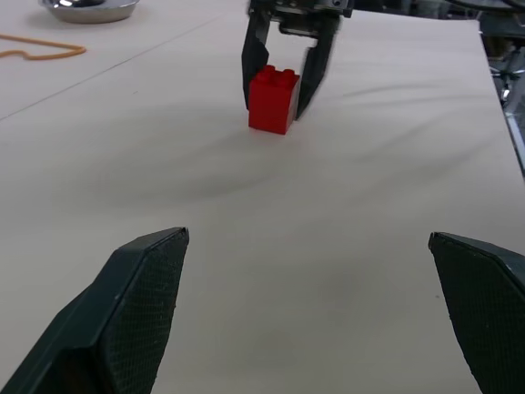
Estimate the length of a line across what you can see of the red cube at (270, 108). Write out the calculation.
True span ≈ 4.9 cm
Edges: (267, 131), (277, 69)
Apparent span = sqrt((277 - 267)^2 + (131 - 69)^2) = 63 px
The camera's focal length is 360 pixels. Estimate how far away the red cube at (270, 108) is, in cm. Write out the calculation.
Depth = focal length * true span / apparent span = 360 * 4.9 / 63 = 28.0 cm
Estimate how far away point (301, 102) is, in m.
0.29
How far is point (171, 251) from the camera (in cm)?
8.8
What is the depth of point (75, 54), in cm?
43.7
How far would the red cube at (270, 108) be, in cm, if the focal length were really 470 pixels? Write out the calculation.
Depth = focal length * true span / apparent span = 470 * 4.9 / 63 = 36.6 cm
